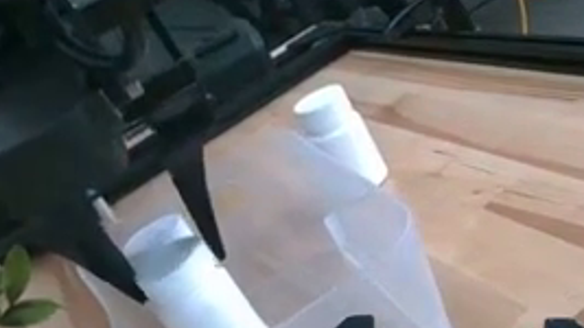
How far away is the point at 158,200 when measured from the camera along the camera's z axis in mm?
691

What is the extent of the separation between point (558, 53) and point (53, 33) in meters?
0.357

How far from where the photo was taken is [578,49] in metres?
0.487

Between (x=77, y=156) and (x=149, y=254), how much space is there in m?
0.117

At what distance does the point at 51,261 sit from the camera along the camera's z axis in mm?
683

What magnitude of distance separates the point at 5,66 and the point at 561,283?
25.5cm

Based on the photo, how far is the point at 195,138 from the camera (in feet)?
1.073

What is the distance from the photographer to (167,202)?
67.6 centimetres

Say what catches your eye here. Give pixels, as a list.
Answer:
- clear basket (401, 320)

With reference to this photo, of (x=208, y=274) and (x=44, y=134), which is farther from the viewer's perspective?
(x=208, y=274)

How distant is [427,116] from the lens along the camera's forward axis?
1.811 ft

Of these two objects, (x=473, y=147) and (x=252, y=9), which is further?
(x=252, y=9)

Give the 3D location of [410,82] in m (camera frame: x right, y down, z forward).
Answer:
(0.108, -0.074, 0.637)

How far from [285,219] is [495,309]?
0.708ft

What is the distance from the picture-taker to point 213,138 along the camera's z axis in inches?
30.60

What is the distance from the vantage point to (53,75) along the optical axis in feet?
0.928

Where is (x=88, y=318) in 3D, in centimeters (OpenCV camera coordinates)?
(-14.7, 11.4, 53.7)

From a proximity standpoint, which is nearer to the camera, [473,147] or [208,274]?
[208,274]
